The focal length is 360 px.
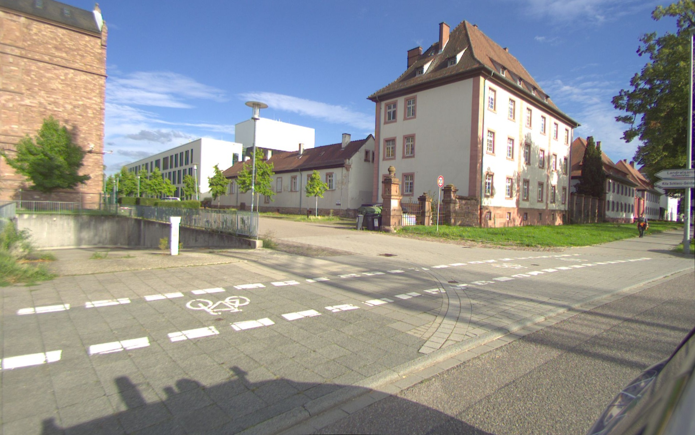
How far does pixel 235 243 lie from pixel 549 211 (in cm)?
3525

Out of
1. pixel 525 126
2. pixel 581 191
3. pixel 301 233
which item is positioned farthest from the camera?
pixel 581 191

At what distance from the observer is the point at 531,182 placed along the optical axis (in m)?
34.1

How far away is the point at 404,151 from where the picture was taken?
32.4m

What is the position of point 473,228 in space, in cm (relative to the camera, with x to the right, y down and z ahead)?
(799, 87, 2203)

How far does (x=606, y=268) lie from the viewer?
29.6 ft

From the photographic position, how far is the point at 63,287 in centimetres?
559

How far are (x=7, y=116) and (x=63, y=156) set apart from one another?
854 centimetres

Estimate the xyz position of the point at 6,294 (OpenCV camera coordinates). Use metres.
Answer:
(-4.72, 1.09, 5.05)

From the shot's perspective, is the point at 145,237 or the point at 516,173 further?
the point at 516,173

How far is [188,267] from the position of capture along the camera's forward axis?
7.54 m

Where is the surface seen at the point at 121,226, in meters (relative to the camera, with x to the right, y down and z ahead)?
(-15.98, 0.91, 25.99)

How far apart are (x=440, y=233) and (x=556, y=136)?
27.9 meters

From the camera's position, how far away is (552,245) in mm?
15335

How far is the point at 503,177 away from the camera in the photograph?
30.0 metres

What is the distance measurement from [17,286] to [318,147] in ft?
140

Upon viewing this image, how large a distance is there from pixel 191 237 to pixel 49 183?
1963cm

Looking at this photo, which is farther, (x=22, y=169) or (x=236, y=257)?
(x=22, y=169)

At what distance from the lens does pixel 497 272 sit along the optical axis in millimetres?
8300

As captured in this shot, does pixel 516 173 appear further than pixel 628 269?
Yes

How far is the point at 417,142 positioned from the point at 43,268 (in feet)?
92.8

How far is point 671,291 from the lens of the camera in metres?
6.81

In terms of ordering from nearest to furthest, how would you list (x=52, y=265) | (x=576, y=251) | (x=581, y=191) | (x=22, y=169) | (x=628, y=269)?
(x=52, y=265) < (x=628, y=269) < (x=576, y=251) < (x=22, y=169) < (x=581, y=191)
